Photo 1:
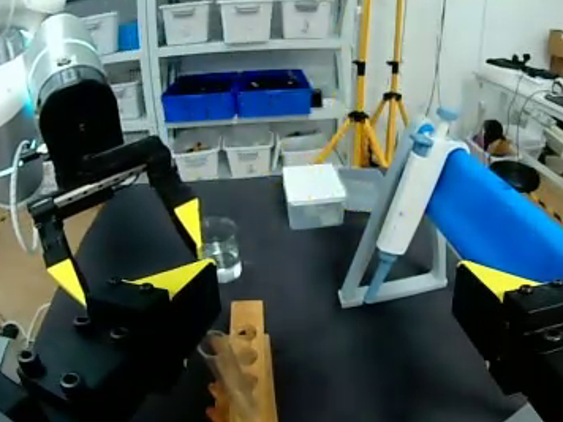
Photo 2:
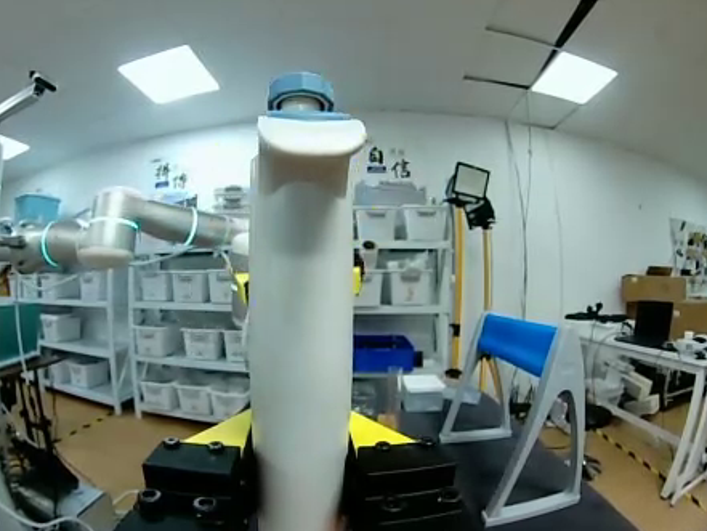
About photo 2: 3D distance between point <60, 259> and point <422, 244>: 198 cm.
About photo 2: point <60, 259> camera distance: 61 cm.
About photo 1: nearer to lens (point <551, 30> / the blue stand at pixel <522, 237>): The blue stand at pixel <522, 237>.
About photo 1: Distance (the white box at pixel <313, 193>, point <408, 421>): 41 cm.
